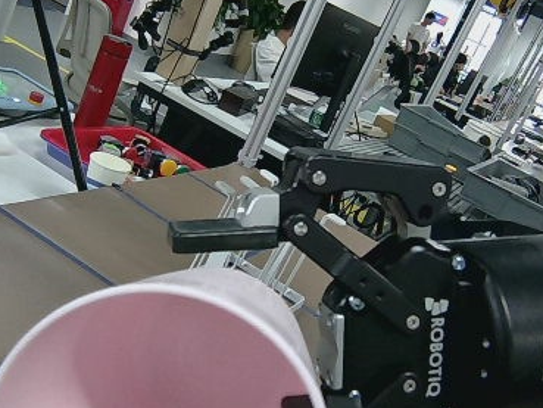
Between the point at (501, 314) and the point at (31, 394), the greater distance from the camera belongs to the point at (501, 314).
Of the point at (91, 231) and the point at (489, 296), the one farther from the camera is the point at (91, 231).
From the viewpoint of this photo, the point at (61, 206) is 37.4 inches away.
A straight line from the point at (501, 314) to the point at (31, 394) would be 6.3 inches long.
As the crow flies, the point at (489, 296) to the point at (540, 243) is 1.8 inches.
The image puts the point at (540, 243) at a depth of 10.9 inches.
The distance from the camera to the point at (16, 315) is 27.1 inches.
